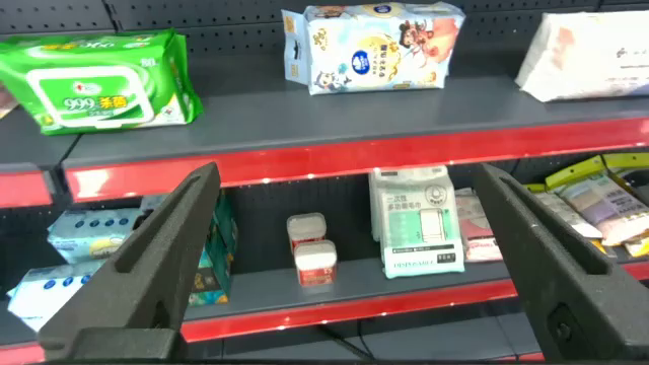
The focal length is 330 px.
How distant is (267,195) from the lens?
0.838m

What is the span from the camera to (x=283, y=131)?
411mm

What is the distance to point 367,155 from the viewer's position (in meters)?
0.405

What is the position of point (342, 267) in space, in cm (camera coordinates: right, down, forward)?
(4.3, 17.7, 74.3)

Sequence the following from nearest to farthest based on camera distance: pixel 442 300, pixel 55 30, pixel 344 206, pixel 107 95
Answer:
pixel 107 95 < pixel 55 30 < pixel 442 300 < pixel 344 206

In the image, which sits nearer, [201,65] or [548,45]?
[548,45]

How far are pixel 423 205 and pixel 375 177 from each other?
12.1 centimetres

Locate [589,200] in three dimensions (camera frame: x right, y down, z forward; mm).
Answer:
(670, 32, 835)

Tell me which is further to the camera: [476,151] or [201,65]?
[201,65]

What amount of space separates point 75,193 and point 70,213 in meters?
0.457

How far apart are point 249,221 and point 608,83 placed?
2.375 feet

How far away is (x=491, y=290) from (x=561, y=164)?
47.1 cm

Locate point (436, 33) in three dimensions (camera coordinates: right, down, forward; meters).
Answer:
(0.150, -0.203, 0.440)

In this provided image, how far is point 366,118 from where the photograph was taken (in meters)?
0.432

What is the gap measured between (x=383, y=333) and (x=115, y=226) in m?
0.792

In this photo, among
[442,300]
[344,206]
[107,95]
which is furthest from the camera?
[344,206]

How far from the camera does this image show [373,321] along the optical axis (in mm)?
1046

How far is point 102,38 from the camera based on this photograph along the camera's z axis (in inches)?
15.34

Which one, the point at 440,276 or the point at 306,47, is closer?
the point at 306,47

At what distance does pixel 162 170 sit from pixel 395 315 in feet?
2.942

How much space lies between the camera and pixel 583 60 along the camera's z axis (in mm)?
414

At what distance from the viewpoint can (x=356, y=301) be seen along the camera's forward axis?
2.259 ft

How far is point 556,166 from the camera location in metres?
0.941
